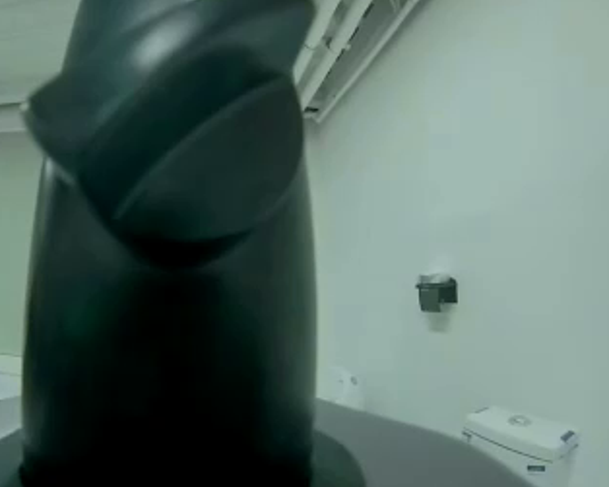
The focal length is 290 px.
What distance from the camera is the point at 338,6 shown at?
5.041 feet

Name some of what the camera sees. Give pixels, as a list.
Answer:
- black knob [210, 134]

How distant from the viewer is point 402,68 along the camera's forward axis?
161.9 cm

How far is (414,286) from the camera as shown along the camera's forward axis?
5.341 feet

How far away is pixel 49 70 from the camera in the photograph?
58.37 inches

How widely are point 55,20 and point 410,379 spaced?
3.05m

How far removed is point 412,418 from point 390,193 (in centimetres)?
121.3

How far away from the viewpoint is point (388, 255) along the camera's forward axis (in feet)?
5.93

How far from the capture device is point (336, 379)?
5.786ft

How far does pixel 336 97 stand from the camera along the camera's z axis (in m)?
2.21

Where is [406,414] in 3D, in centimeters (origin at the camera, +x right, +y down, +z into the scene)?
(59.5, 88.3, 153.3)

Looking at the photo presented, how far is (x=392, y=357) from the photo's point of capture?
5.601 ft

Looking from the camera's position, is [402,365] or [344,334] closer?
[402,365]

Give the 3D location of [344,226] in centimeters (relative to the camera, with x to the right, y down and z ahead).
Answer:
(28.8, -12.5, 222.6)

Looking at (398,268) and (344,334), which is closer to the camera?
(398,268)

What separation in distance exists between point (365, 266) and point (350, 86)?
126.2 centimetres

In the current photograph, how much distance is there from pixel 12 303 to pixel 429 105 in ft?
10.15
